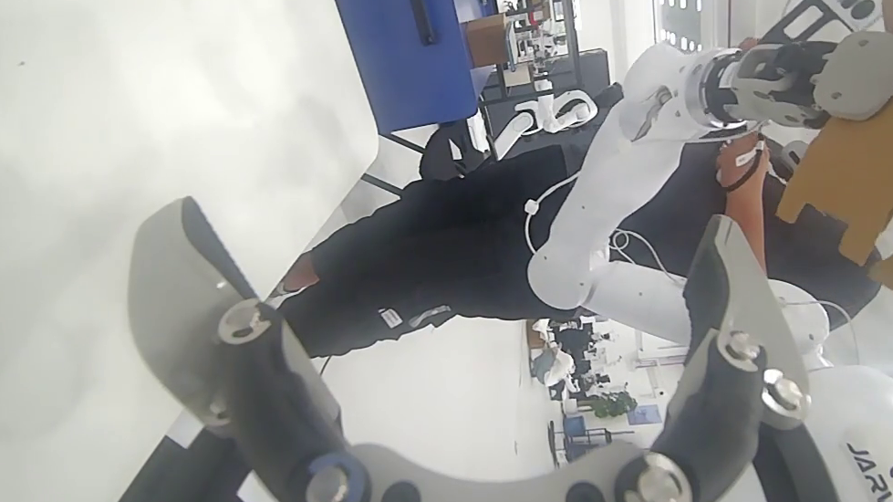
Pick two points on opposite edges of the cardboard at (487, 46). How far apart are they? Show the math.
Real size ≈ 8.5 cm
Edges: (483, 18), (490, 65)
Size in pixels = √((490 - 483)² + (65 - 18)²) = 48 px
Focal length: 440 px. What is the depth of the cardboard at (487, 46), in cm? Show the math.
Depth = focal length · real size / size in pixels = 440 · 8.5 / 48 = 77.9 cm
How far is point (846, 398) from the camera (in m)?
0.366
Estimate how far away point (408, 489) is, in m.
0.059
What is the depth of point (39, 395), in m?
0.206
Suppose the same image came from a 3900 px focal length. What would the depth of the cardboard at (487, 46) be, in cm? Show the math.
Depth = focal length · real size / size in pixels = 3900 · 8.5 / 48 = 690.6 cm
